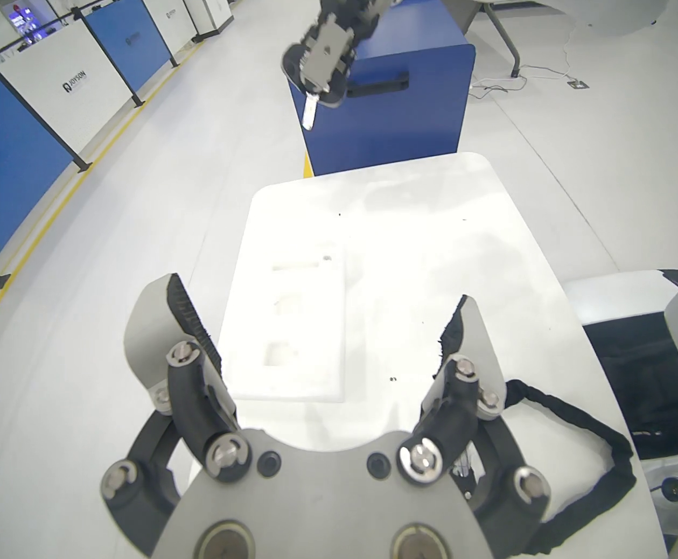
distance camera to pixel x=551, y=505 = 27.2 centimeters
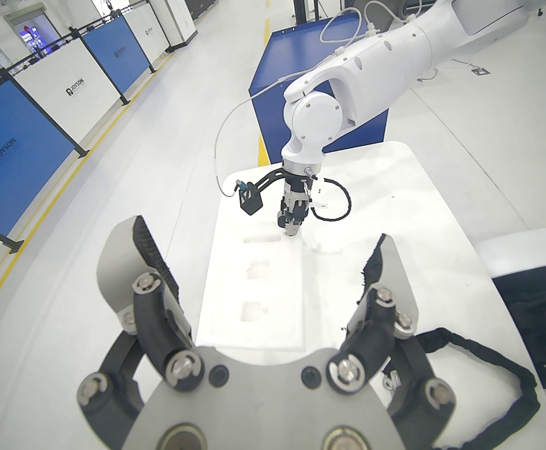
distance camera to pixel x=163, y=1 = 408.2 centimeters
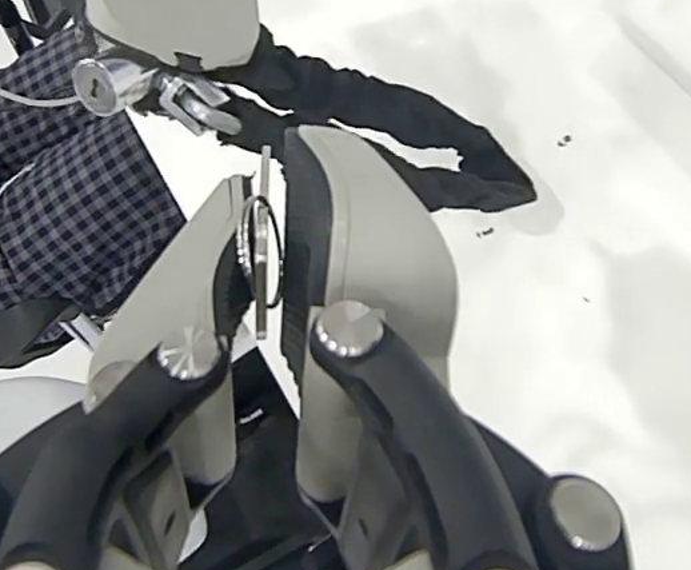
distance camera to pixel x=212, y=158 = 58.8 centimeters
